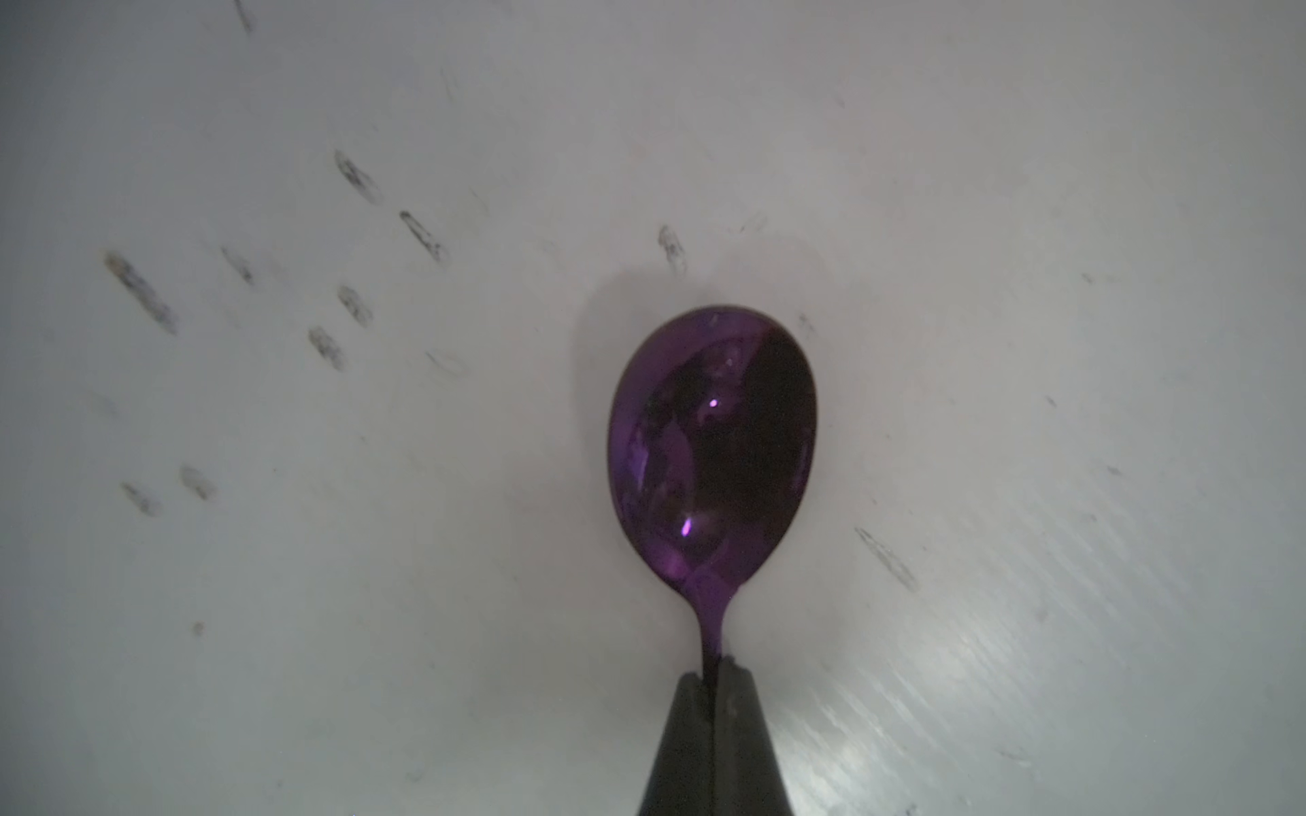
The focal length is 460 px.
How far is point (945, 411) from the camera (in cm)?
9.5
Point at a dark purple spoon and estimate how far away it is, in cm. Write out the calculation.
Location: (714, 403)
Endpoints: (608, 440), (788, 525)
Apparent span = sqrt((788 - 608)^2 + (525 - 440)^2) = 199 px
Actual span: about 3.7 cm
Depth = focal length * actual span / apparent span = 460 * 3.7 / 199 = 8.6 cm
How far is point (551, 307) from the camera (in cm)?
9.6
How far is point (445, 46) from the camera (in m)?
0.10
